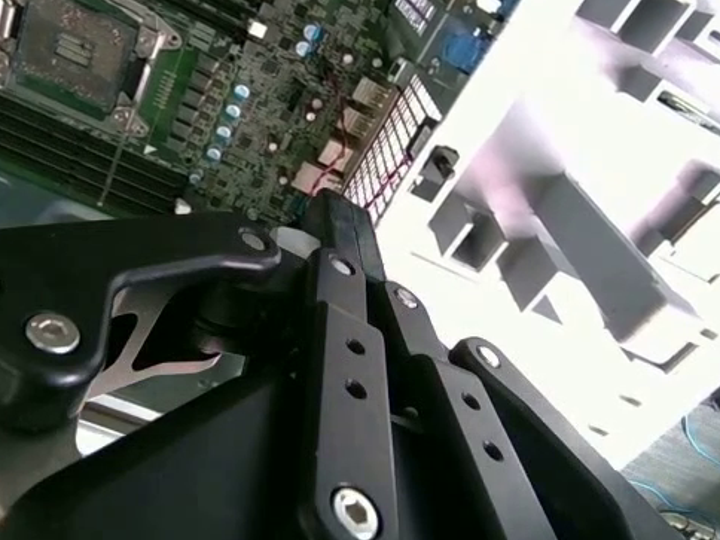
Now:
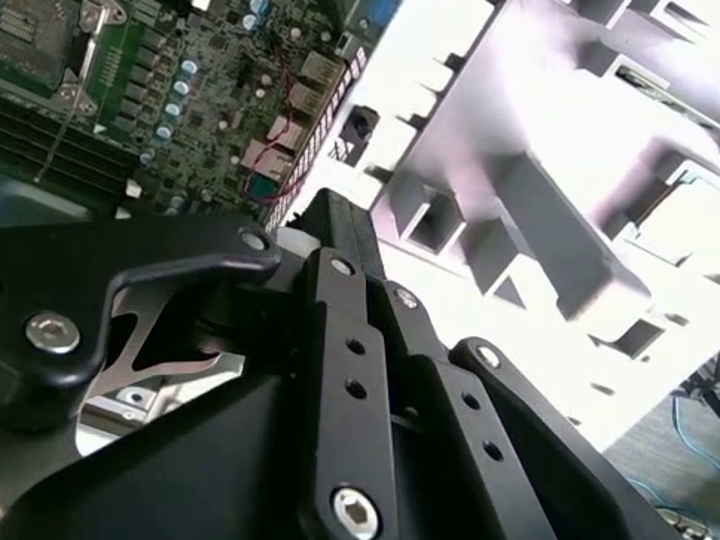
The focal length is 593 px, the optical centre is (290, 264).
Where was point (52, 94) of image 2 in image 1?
[106, 116]
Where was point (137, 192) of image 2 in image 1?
[186, 211]
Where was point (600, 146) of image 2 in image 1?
[637, 167]
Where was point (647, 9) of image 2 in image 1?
[691, 37]
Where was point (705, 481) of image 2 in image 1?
[714, 485]
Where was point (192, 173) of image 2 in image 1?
[239, 192]
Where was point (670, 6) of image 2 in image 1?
[713, 34]
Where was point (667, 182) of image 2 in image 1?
[703, 202]
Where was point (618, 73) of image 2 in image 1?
[659, 98]
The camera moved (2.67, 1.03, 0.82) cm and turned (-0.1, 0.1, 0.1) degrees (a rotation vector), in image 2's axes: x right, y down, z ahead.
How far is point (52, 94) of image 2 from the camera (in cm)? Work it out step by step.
In image 1: (106, 116)
Lens distortion: small
Without the rotation = (106, 116) rotated by (0.1, -0.1, -0.1) degrees = (105, 115)
Disparity in x = 105 − 52 = 53 px
Pixels from centre = 105 − 290 = -185 px
Depth = (focal length × move right − pixels from centre × move ahead) ÷ disparity = (593 × 2.67 − (-185) × 0.82) ÷ 53 = (1583.31 − (-151.7)) ÷ 53 = 1735.01 ÷ 53 = 32.7 cm
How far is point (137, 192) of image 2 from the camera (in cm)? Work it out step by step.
In image 1: (186, 211)
Lens distortion: small
Without the rotation = (186, 211) rotated by (0.1, -0.1, -0.1) degrees = (185, 210)
Disparity in x = 185 − 137 = 48 px
Pixels from centre = 185 − 290 = -105 px
Depth = (focal length × move right − pixels from centre × move ahead) ÷ disparity = (593 × 2.67 − (-105) × 0.82) ÷ 48 = (1583.31 − (-86.1)) ÷ 48 = 1669.41 ÷ 48 = 34.8 cm
